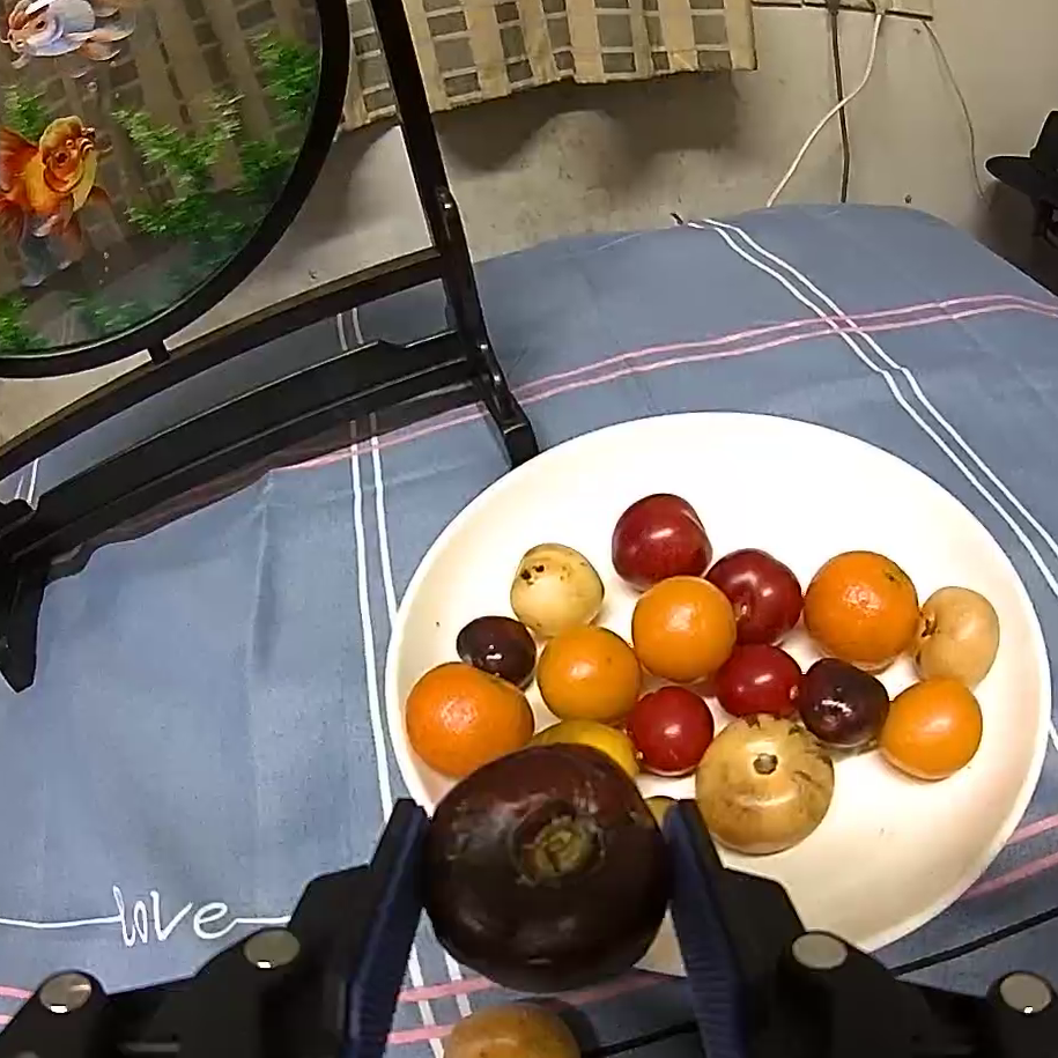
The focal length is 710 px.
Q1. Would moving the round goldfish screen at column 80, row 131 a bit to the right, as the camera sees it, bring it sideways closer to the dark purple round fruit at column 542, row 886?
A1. yes

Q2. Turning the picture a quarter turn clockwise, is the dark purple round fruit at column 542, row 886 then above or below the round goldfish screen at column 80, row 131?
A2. below

